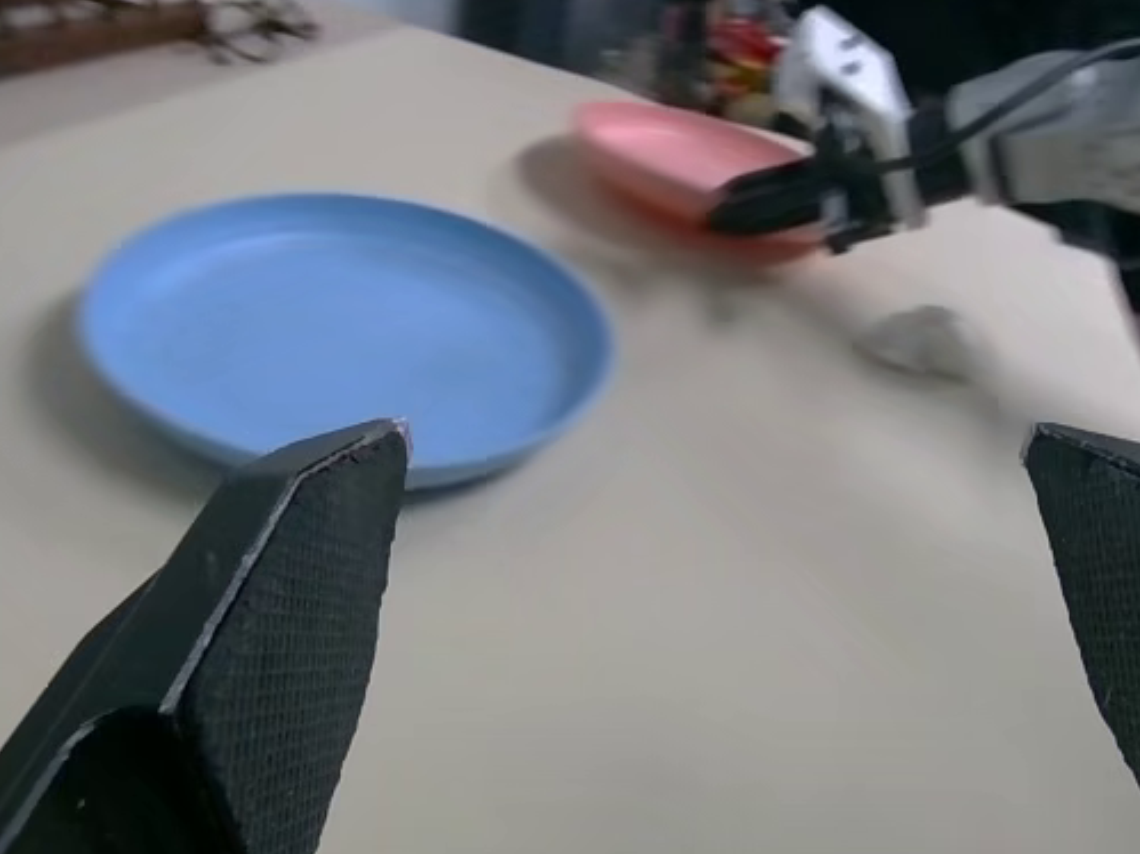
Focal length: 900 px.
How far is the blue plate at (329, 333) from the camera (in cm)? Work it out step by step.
True size ~ 18.6 cm
Opposite edges: (82, 302), (608, 369)
Size in pixels = sqrt((608 - 82)**2 + (369 - 302)**2) = 530 px
Distance from the camera = focal length * true size / size in pixels = 900 * 18.6 / 530 = 31.6 cm
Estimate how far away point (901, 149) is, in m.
0.42
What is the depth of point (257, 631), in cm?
6.6
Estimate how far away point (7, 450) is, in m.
0.27
